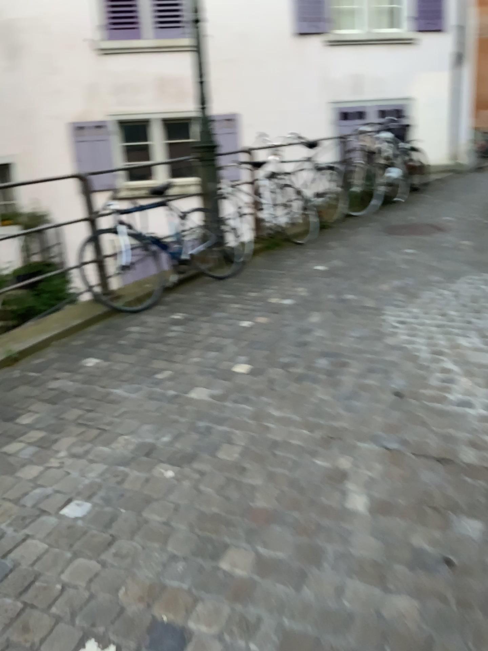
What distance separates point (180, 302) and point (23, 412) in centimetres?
180

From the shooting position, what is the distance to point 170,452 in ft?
7.33

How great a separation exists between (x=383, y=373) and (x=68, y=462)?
1.59 metres

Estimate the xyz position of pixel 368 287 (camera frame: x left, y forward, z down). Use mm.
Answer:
(-985, 4254, -243)

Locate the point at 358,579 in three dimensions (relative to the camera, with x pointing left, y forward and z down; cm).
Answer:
(-33, 155, 74)

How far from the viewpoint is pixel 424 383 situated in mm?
2666

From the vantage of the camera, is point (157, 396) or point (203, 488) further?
point (157, 396)

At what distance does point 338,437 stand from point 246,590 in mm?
873

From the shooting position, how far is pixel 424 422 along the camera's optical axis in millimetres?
2334

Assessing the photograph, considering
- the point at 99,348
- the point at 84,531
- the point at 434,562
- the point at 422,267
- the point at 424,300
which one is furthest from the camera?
the point at 422,267

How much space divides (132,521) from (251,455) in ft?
1.81

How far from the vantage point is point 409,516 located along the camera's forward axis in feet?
5.84

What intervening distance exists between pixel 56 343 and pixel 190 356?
0.98m

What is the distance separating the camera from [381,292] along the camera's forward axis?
4102mm

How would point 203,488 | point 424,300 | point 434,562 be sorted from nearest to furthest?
point 434,562 < point 203,488 < point 424,300

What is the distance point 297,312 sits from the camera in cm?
383

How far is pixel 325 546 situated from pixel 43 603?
2.75ft

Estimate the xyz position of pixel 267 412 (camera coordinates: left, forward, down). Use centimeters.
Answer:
(-11, 252, 43)

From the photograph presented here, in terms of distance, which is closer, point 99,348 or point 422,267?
point 99,348

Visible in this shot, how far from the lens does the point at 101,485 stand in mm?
2047

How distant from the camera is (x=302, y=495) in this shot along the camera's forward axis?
192cm

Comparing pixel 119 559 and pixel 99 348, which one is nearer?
pixel 119 559

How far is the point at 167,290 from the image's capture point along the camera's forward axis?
4633 millimetres
